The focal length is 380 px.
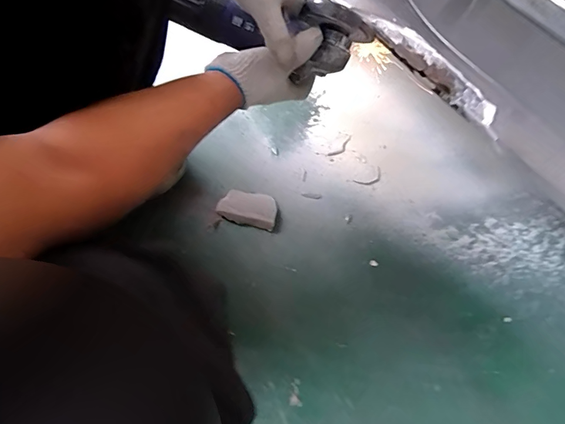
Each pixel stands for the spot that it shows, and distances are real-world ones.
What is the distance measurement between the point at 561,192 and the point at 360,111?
0.46 metres

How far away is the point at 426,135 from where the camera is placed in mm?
780

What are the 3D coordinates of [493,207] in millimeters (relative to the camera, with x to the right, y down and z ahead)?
(387, -8, 702)

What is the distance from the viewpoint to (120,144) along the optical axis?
1.034 ft

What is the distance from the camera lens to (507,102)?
1.341ft

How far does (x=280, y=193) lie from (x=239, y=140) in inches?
5.52

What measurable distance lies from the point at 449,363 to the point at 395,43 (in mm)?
464

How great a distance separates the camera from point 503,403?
1.798 feet

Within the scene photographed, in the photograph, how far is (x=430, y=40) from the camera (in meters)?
0.45

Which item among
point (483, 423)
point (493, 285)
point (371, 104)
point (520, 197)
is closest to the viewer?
point (483, 423)

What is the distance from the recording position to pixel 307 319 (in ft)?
1.94

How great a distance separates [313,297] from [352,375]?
0.13 metres

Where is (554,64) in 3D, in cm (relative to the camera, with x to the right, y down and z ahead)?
(24.0, -13.0, 33.6)

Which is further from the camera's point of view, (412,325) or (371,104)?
(371,104)

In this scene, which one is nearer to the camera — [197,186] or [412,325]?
[412,325]

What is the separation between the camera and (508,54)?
1.220ft

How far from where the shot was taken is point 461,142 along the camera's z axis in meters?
0.78

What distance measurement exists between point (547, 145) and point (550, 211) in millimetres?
395

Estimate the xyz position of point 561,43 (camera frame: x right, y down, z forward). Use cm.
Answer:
(23.4, -14.1, 31.9)

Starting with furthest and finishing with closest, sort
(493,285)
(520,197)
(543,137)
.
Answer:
(520,197), (493,285), (543,137)

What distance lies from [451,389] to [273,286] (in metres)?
0.30

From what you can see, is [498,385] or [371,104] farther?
[371,104]

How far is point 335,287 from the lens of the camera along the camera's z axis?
0.62 meters
